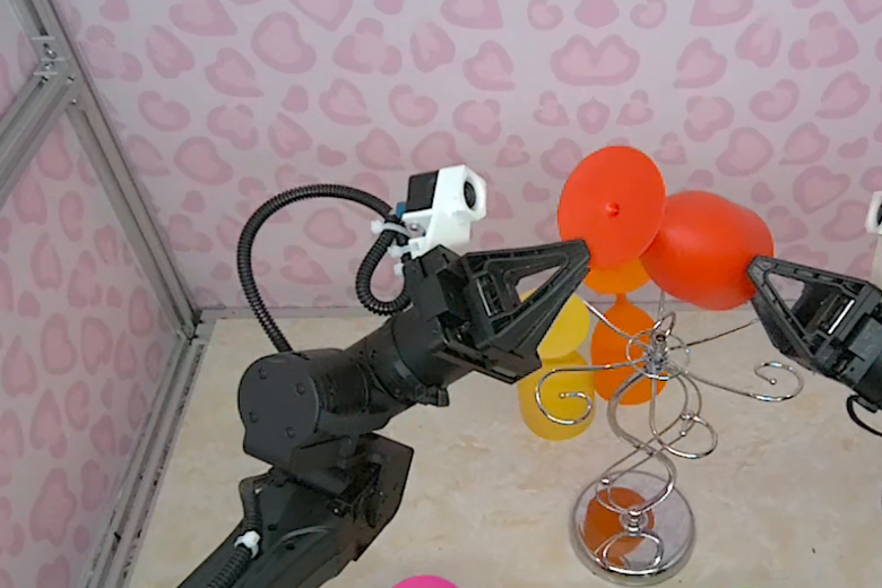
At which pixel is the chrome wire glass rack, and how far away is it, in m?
(633, 526), 0.984 m
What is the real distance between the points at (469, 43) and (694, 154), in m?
0.31
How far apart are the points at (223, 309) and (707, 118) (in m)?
0.75
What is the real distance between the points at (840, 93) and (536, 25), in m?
0.37
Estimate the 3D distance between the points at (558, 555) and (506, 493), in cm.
10.5
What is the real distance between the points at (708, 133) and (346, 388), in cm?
70.7
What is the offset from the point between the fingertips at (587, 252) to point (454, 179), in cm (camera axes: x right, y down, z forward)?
-8.7, -5.5, 4.1
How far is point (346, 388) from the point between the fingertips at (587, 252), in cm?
16.8
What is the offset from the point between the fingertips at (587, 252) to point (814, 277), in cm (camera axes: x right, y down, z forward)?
15.8, 0.8, 5.8
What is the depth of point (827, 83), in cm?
100.3
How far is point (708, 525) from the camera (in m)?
1.01
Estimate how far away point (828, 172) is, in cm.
109.8
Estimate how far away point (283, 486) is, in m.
0.55
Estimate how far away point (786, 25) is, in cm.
95.0
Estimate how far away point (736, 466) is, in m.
1.05
